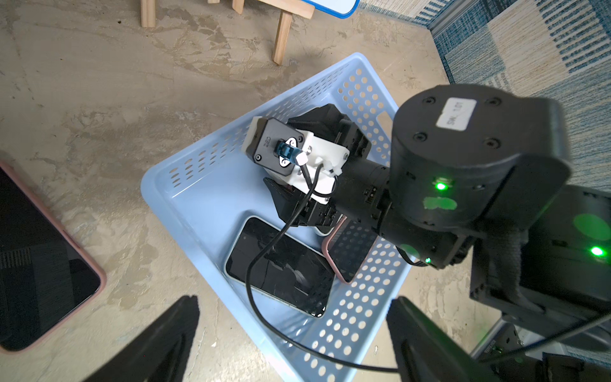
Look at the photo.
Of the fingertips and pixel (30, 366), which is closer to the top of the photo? The fingertips.
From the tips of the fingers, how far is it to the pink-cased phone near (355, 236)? 9.2 inches.
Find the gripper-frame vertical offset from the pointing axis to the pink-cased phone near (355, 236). Down: 4.6 inches.
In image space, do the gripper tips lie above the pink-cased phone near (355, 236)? No.
